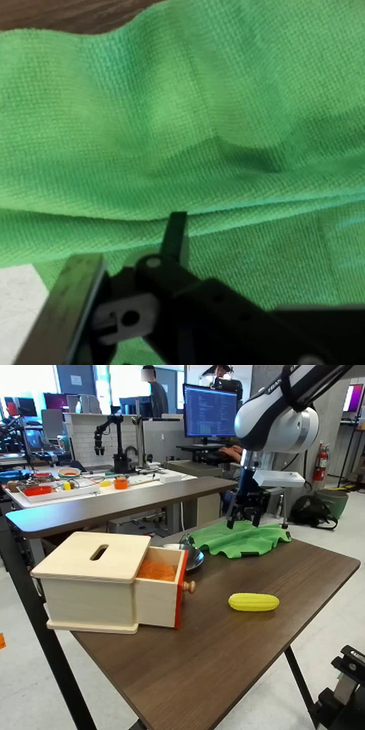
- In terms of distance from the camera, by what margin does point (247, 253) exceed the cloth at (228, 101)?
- ~3.1 centimetres
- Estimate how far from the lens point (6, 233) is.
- ~18.6 centimetres
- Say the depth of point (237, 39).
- ~15.2 centimetres
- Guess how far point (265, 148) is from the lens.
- ~17.2 centimetres
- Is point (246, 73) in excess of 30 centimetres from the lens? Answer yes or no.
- No
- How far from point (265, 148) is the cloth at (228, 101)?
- ~2.9 centimetres
